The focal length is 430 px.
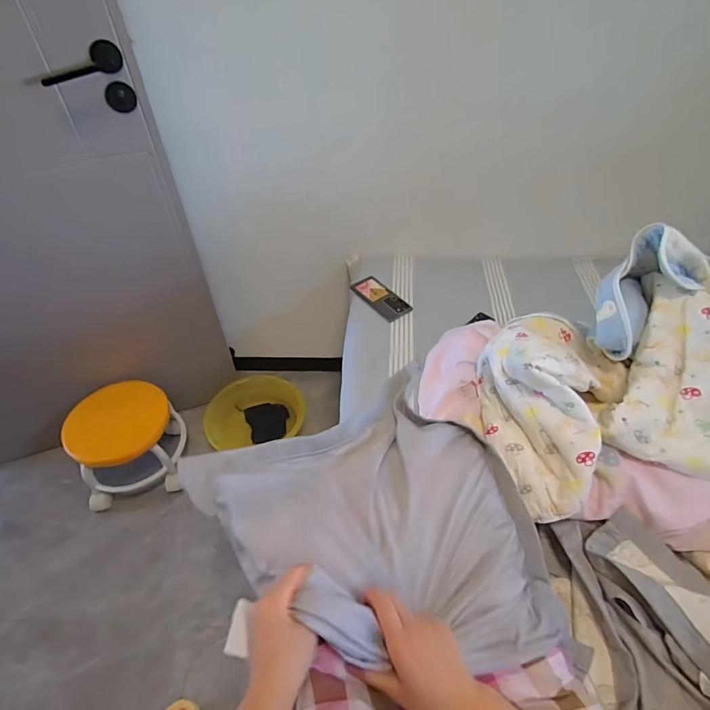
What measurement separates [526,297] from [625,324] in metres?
0.605

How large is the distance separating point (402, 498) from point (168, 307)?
3.284 feet

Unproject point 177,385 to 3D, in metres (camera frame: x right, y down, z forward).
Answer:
(-0.571, 0.097, 1.378)

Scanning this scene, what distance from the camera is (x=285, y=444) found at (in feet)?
2.072

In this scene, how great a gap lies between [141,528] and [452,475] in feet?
3.129

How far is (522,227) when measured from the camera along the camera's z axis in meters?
1.172

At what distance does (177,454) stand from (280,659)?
0.891 meters

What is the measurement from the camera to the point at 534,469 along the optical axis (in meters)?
0.632

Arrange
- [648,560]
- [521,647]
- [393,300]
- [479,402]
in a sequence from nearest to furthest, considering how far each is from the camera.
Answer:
[521,647] → [648,560] → [479,402] → [393,300]

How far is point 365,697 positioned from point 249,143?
1.376 metres

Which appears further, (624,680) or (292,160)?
(292,160)

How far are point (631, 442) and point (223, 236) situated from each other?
1.242 meters

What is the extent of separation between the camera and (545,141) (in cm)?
111.9

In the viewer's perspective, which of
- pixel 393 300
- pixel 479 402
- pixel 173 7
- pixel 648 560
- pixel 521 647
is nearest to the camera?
pixel 521 647

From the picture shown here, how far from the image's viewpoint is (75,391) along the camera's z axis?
54.59 inches

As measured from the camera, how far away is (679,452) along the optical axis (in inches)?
22.60

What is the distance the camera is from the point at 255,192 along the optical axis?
53.90 inches

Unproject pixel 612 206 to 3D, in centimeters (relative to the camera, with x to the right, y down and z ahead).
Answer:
(66.4, -38.1, 110.1)

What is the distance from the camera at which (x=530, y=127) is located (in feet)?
3.697

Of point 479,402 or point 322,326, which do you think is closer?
point 479,402

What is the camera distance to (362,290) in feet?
3.459

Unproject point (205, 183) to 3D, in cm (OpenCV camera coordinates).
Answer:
(-46.1, -53.0, 131.9)

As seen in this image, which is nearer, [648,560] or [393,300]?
[648,560]
